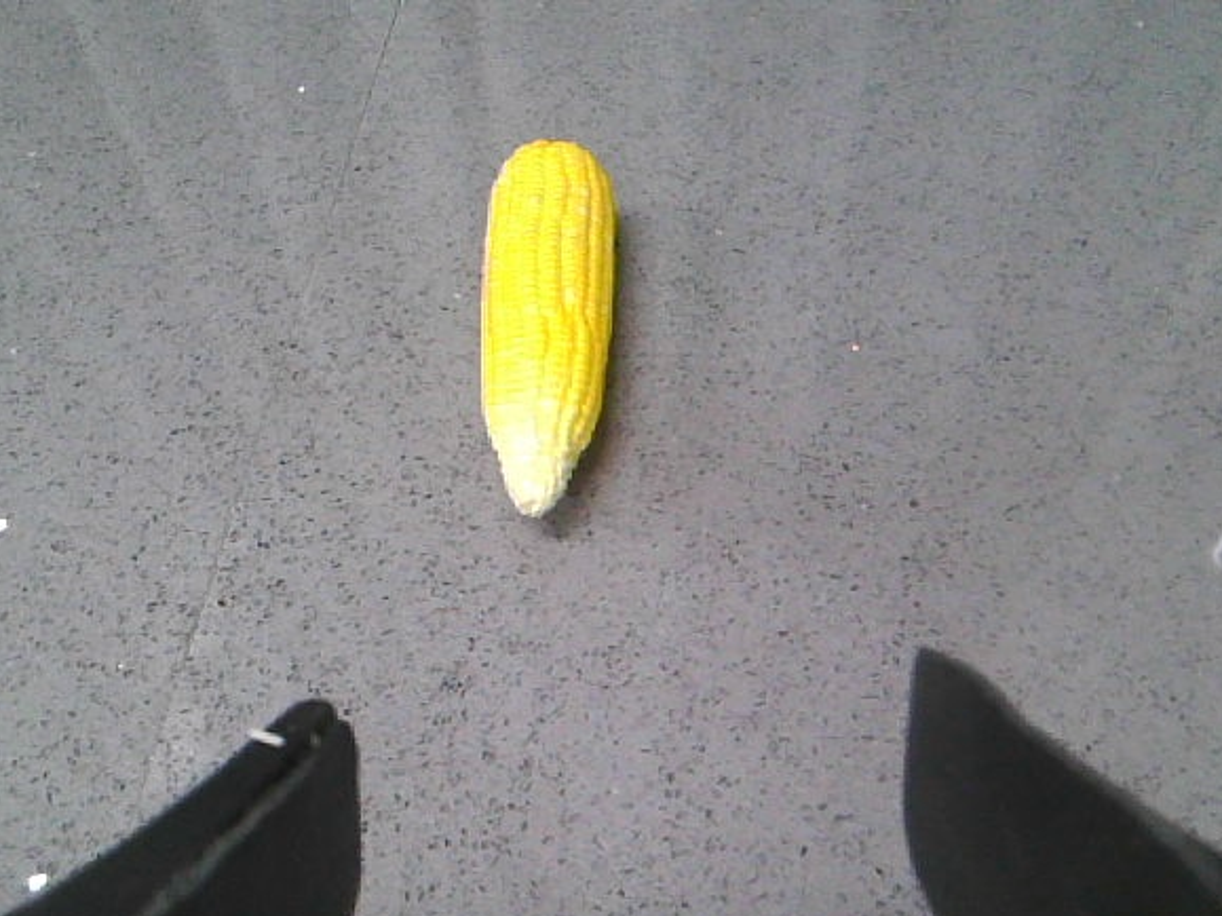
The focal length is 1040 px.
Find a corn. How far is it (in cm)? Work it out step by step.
Pixel: (551, 205)
Edges: (483, 325), (609, 331)
Apparent span = √((609 − 483)² + (331 − 325)²) = 126 px
Physical span ≈ 4.5 cm
Depth = focal length × physical span / apparent span = 1040 × 4.5 / 126 = 37.1 cm
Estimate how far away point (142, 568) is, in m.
0.35
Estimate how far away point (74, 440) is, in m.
0.38
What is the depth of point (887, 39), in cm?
57.3
